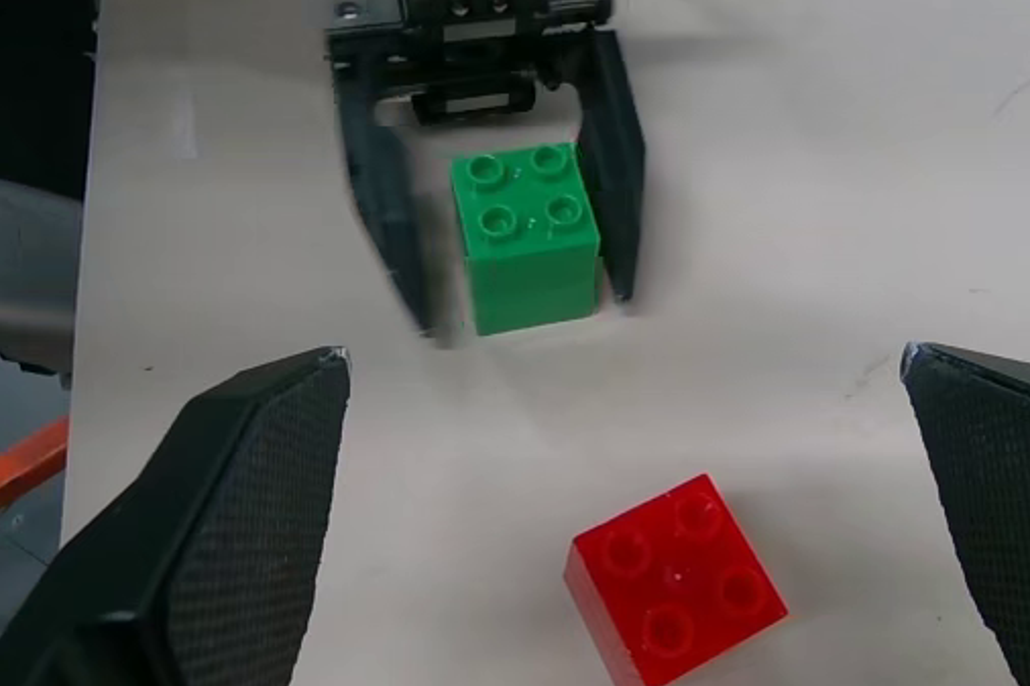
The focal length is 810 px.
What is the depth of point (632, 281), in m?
0.21
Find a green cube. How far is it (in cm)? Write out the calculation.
Location: (528, 226)
Edges: (515, 151), (544, 321)
Span in the image = sqrt((544 - 515)^2 + (321 - 151)^2) = 172 px
True span ≈ 4.4 cm
Distance from the camera = focal length * true span / span in the image = 810 * 4.4 / 172 = 20.7 cm
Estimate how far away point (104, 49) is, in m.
0.25
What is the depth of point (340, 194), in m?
0.23
